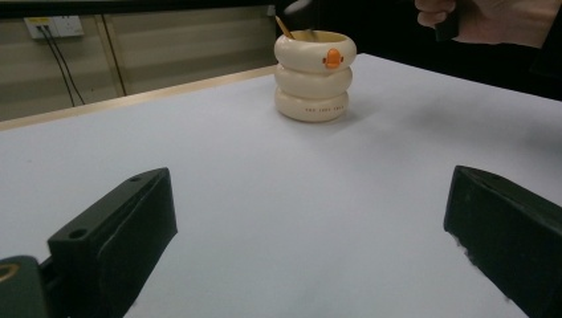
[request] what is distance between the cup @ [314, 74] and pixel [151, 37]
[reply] 135.9 cm
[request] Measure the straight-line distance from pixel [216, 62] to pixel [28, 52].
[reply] 84.7 cm
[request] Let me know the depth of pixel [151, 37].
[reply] 140.8 cm
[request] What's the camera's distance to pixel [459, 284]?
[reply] 18.8 cm
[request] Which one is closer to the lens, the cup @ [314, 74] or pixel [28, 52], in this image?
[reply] The cup @ [314, 74]
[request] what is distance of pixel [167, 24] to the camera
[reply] 142.8 cm
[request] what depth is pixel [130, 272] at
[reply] 7.0 cm
